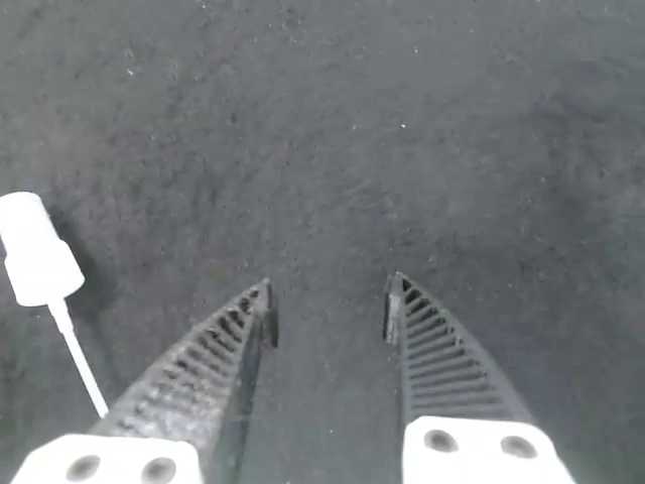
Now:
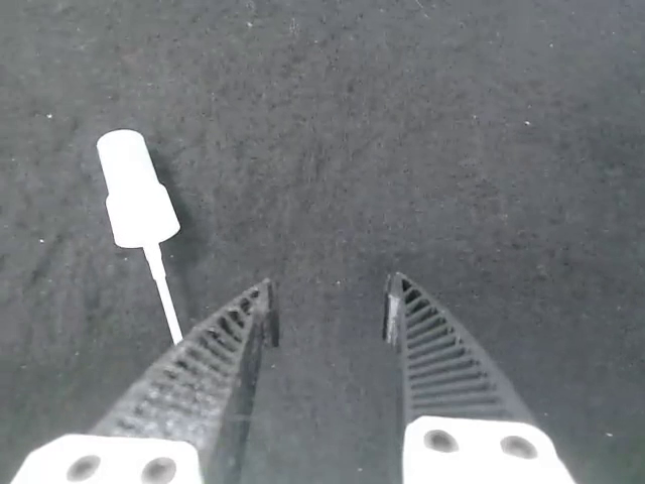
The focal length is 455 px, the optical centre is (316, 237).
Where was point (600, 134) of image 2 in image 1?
[469, 127]
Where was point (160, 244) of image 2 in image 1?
[66, 299]
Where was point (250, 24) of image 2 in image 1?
[132, 73]
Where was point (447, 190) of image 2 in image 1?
[337, 200]
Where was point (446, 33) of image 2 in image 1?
[318, 56]
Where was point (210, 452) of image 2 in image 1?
on the gripper
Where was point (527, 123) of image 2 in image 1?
[402, 127]
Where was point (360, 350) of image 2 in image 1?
[274, 367]
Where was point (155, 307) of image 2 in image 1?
[68, 360]
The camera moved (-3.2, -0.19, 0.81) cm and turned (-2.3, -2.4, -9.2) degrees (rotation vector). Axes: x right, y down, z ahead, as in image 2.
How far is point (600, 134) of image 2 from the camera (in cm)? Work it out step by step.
Match in image 1: (469, 127)
Lens distortion: small
Corrected for the turn = (469, 127) rotated by (2.3, 2.4, 9.2) degrees = (510, 134)
Shift in x = 510 − 600 = -90 px
Pixels from centre = 510 − 316 = 194 px
Depth = (focal length × move right − pixels from centre × move ahead) ÷ shift = (455 × (-3.2) − 194 × 0.81) ÷ (-90) = (-1456 − 157.14) ÷ (-90) = -1613.14 ÷ (-90) = 17.9 cm
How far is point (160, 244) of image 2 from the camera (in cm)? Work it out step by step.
Match in image 1: (66, 299)
Lens distortion: small
Corrected for the turn = (66, 299) rotated by (2.3, 2.4, 9.2) degrees = (86, 241)
Shift in x = 86 − 160 = -74 px
Pixels from centre = 86 − 316 = -230 px
Depth = (focal length × move right − pixels from centre × move ahead) ÷ shift = (455 × (-3.2) − (-230) × 0.81) ÷ (-74) = (-1456 − (-186.3)) ÷ (-74) = -1269.7 ÷ (-74) = 17.2 cm
